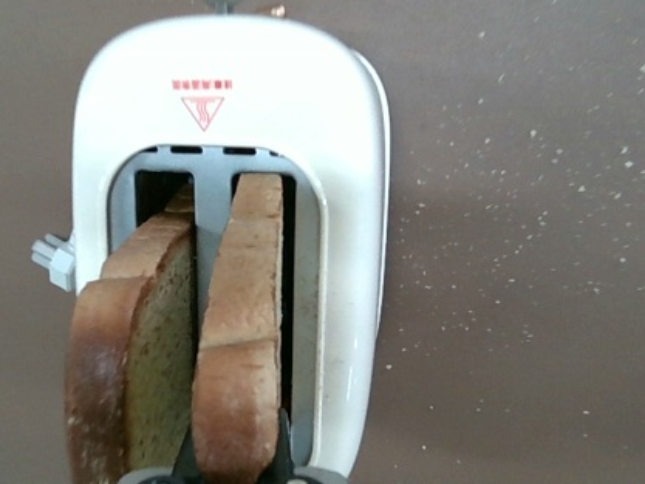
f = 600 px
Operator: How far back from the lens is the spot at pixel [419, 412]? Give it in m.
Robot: I'd say 0.425 m.
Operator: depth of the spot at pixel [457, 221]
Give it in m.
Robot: The depth is 0.391 m.
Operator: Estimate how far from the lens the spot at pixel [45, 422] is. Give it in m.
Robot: Close to 0.461 m.
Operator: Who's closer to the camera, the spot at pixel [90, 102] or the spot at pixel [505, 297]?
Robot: It looks like the spot at pixel [90, 102] is nearer.
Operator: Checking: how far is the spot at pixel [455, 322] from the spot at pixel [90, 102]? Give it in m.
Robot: 0.274 m or so.
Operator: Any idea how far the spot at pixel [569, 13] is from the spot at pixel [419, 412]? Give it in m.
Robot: I'd say 0.272 m.
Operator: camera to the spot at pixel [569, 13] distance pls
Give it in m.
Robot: 0.356 m or so.
